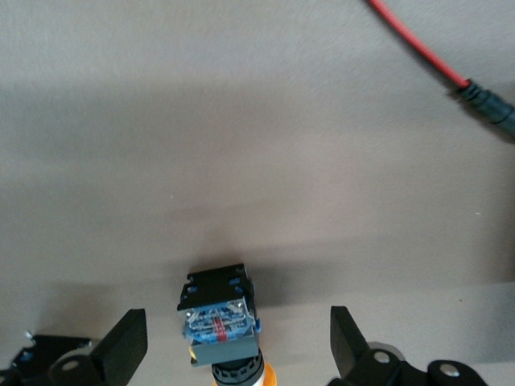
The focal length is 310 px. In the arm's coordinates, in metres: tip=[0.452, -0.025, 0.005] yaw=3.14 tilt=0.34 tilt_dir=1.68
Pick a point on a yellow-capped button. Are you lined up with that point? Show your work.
Yellow-capped button: at (219, 318)
Going straight down, the gripper lands at: (240, 314)
Gap right in the image ≈ -0.010 m
Gap up in the image ≈ 0.008 m
Image right, in the arm's axes = (cos(yaw), sin(yaw)) = (cos(3.14), sin(3.14)) = (-1.000, 0.002)
Image up, in the arm's axes = (-sin(yaw), cos(yaw)) = (-0.002, -1.000)
Move = gap right · image right + gap up · image up = -0.010 · (-1.000, 0.002) + 0.008 · (-0.002, -1.000) = (0.010, -0.008) m
Target = tip + move = (0.452, -0.025) + (0.010, -0.008) = (0.462, -0.033) m
Distance to move = √(0.010² + (-0.008)²) = 0.013 m
Lined up (within 0.02 m)? 0.013 < 0.02, so yes
